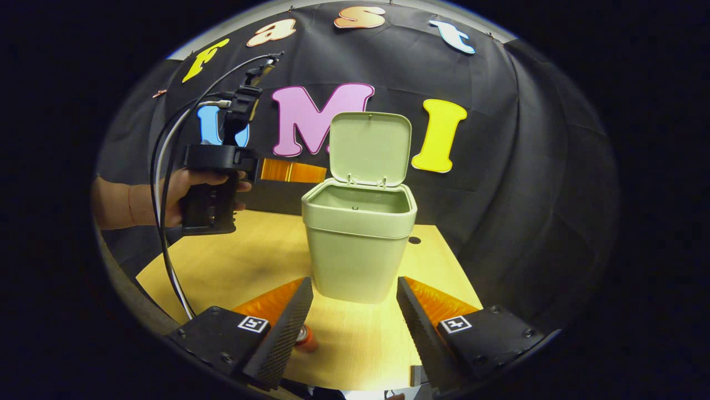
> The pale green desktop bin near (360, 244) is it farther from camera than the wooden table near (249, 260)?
No.
